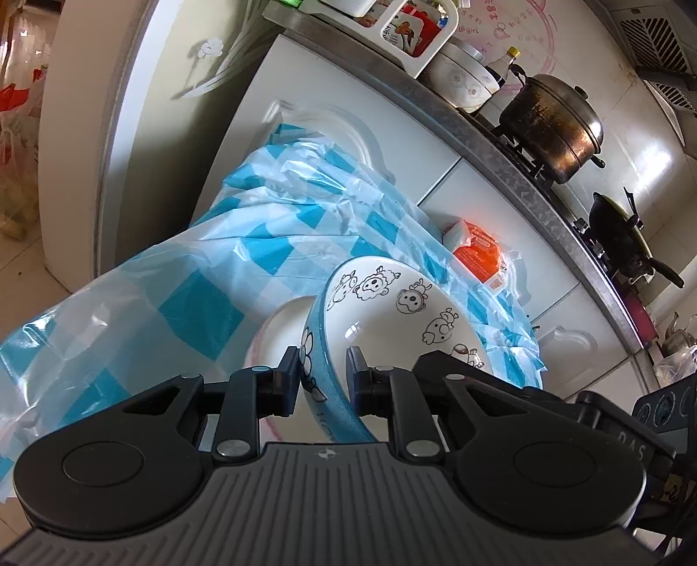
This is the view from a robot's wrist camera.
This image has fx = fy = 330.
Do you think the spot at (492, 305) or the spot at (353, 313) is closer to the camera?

The spot at (353, 313).

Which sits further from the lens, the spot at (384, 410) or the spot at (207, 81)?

The spot at (207, 81).

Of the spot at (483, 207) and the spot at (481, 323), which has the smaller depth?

The spot at (481, 323).

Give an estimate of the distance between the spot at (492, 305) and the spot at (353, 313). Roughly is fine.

About 425 mm.

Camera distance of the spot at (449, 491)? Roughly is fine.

About 46 mm.

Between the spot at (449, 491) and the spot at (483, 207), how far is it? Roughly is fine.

About 582 mm.

